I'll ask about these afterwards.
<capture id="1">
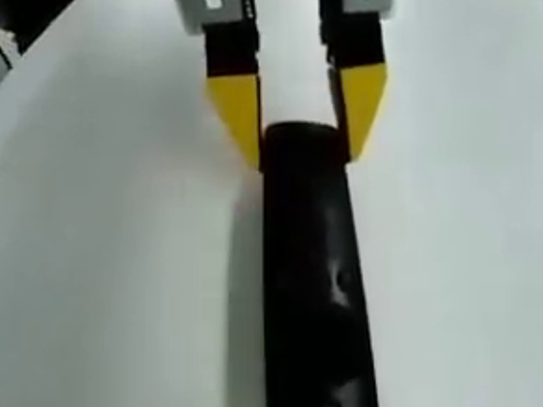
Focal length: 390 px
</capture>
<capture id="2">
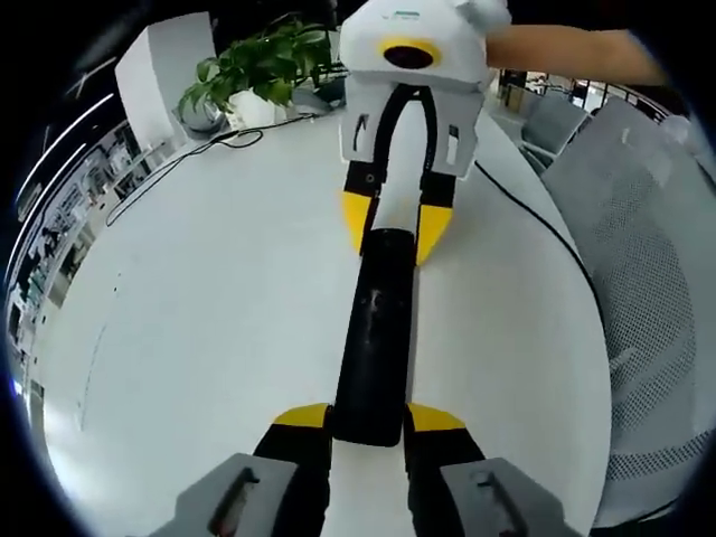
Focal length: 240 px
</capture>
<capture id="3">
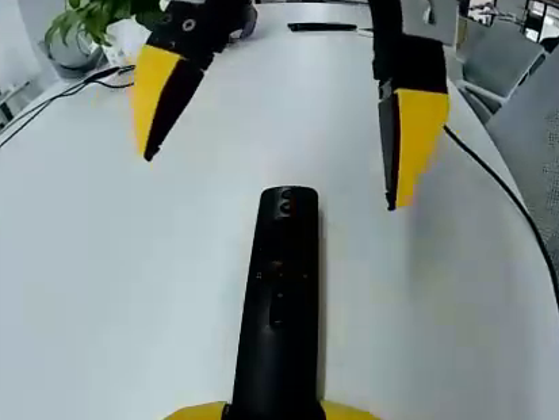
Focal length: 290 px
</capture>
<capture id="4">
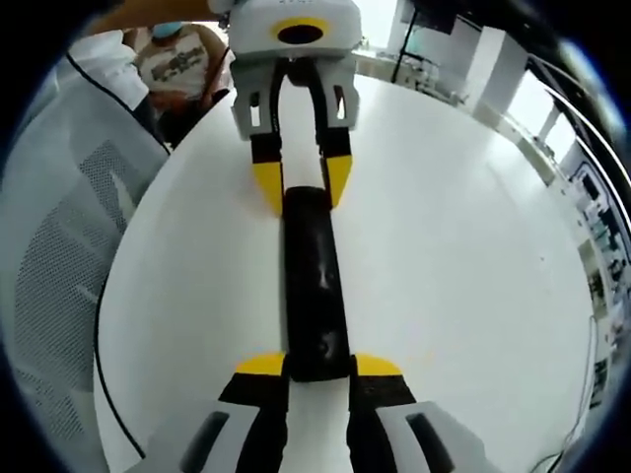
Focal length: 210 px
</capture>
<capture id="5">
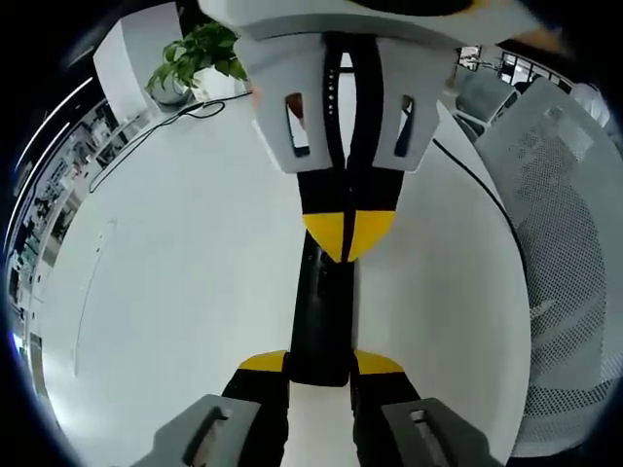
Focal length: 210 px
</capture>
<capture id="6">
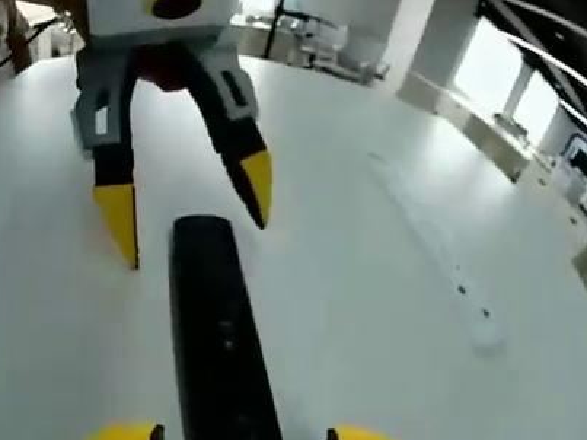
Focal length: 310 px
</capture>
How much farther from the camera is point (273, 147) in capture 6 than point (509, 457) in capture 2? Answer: 22.0 cm
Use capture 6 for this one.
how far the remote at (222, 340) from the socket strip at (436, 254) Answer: 22.0 cm
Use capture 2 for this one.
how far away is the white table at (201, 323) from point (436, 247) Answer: 21.2 cm
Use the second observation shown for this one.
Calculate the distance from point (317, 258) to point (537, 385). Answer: 19.6 cm
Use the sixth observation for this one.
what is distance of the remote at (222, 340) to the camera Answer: 13.3 cm
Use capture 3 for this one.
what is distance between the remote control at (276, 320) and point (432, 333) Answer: 8.8 cm
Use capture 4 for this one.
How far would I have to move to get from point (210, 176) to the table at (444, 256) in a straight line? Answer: 25.7 cm
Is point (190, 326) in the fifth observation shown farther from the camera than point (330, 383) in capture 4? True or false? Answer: true
